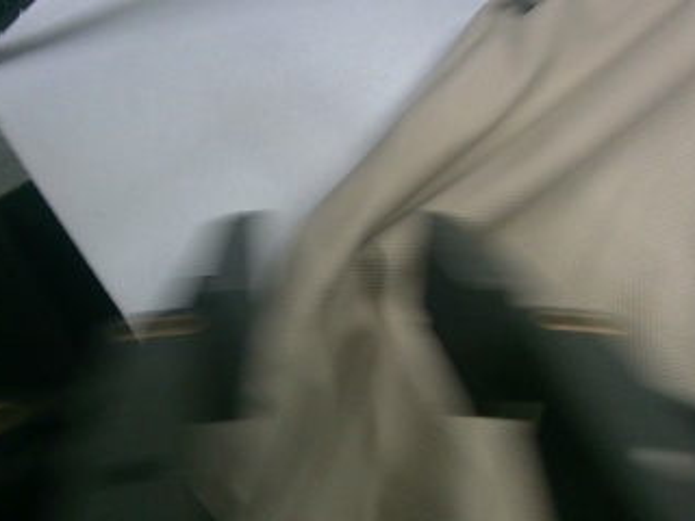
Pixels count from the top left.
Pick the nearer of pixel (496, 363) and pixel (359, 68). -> pixel (496, 363)
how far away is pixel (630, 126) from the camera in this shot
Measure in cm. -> 17.4
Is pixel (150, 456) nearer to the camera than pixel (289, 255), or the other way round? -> pixel (150, 456)
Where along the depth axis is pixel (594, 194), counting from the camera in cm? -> 16.3
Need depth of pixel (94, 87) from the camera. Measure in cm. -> 16.7
